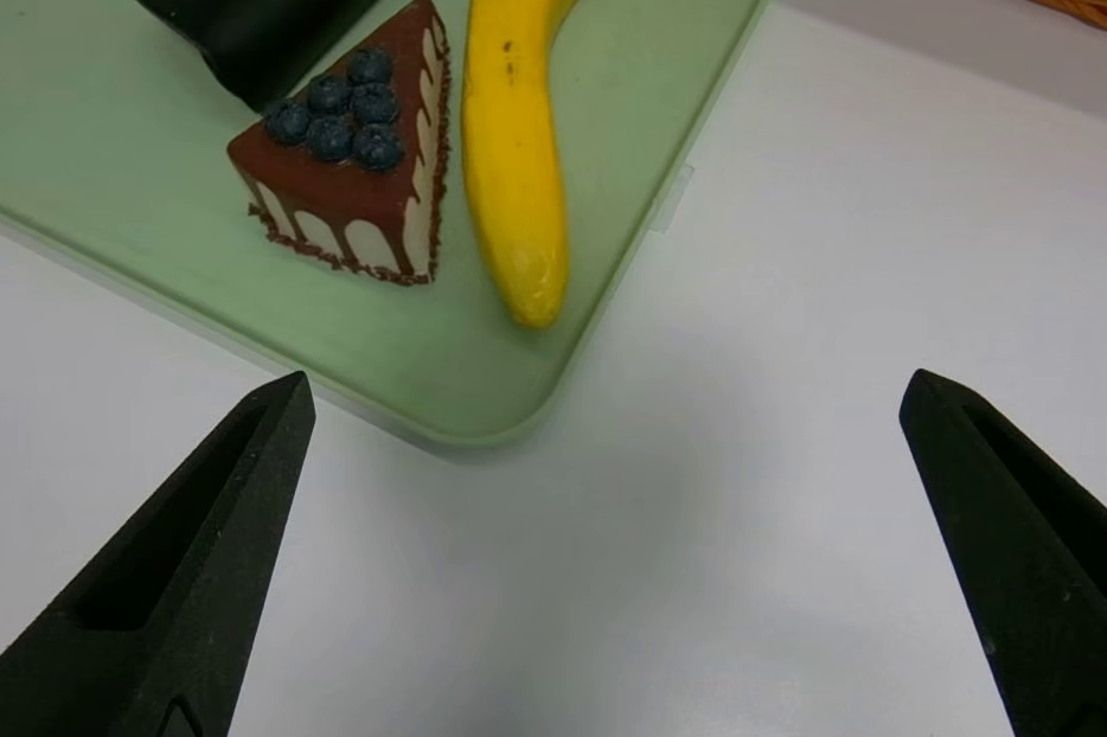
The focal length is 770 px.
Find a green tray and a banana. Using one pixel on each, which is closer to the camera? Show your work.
Green tray: at (39, 100), depth ≈ 31.9 cm
Banana: at (513, 179), depth ≈ 25.6 cm
Comparison: 25.6 < 31.9
Closer to the camera: banana
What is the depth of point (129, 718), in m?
0.065
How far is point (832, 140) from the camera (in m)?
0.295
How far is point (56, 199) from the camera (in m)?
0.306
